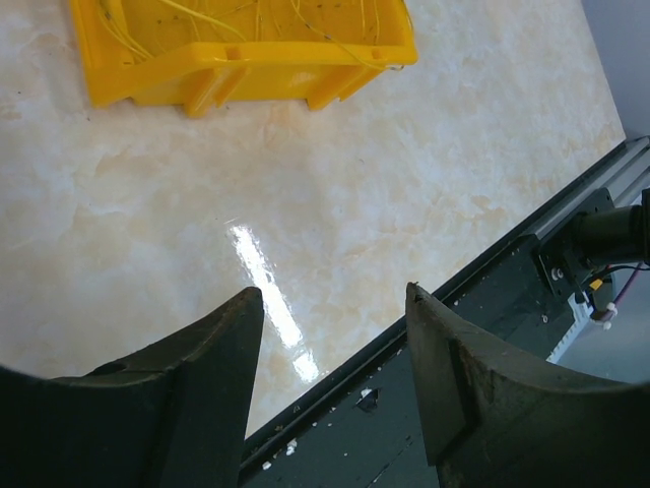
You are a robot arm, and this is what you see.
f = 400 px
Q: I need to know which of the spot at pixel column 334, row 285 and the spot at pixel column 24, row 116 is farther from the camera. Tell me briefly.
A: That would be the spot at pixel column 334, row 285.
Q: Does the spot at pixel column 206, row 181 or the spot at pixel column 439, row 379 sit farther from the camera? Tell me briefly.
A: I'd go with the spot at pixel column 206, row 181.
Q: Could you work out the distance between the spot at pixel column 206, row 181 and the spot at pixel column 334, row 285, in cm? Tell me briefly.
A: ~11.3 centimeters
Q: The spot at pixel column 22, row 114 is how far from the camera, in cm? Tell me briefly.
A: About 19.9 centimeters from the camera.
Q: How far is the spot at pixel column 439, row 379 from the spot at pixel column 300, row 109, in cm? Tell me briefly.
A: I get 23.5 centimeters.
Q: How far is the spot at pixel column 307, row 117 from me, looking through this camera, in cm? Tell me briefly.
A: I'd say 29.1 centimeters.
